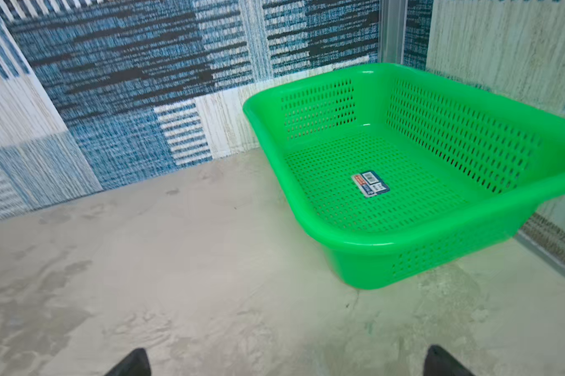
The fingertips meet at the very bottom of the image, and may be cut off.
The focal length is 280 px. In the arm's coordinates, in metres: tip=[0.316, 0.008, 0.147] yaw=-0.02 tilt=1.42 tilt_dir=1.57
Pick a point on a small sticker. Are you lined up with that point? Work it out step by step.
Small sticker: pixel (370, 184)
Where the gripper would land if lowered vertically: below the image
Offset right in the image ≈ 0.104 m
Offset up in the image ≈ 0.285 m
Image right, in the arm's axes = (cos(yaw), sin(yaw)) = (cos(-0.02), sin(-0.02)) = (1.000, -0.020)
Image up, in the arm's axes = (-sin(yaw), cos(yaw)) = (0.020, 1.000)
Move = offset right × image right + offset up × image up = 0.104 × (1.000, -0.020) + 0.285 × (0.020, 1.000) = (0.110, 0.283) m
Target = tip + move = (0.316, 0.008) + (0.110, 0.283) = (0.426, 0.291) m
Distance to move = √(0.110² + 0.283²) = 0.304 m
Lined up (within 0.02 m)? 0.304 ≥ 0.02, so no
